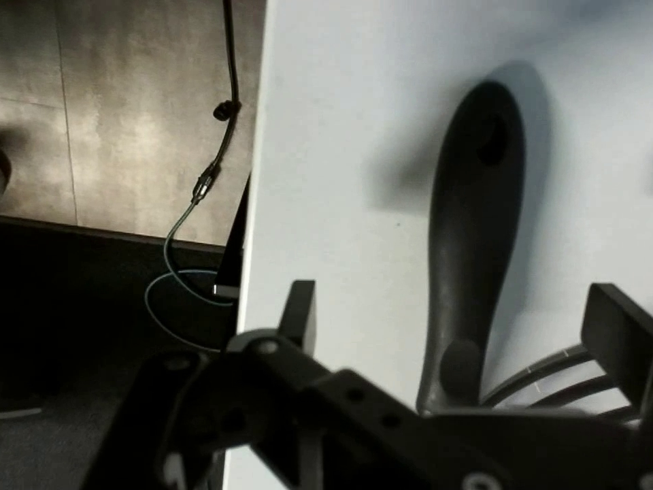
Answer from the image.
Does the photo show a white counter? Answer yes or no.
yes
distance camera the surface at (590, 36)
0.146 m
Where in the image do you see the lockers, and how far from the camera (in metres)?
lockers not visible
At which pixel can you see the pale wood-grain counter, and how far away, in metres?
can't see any pale wood-grain counter
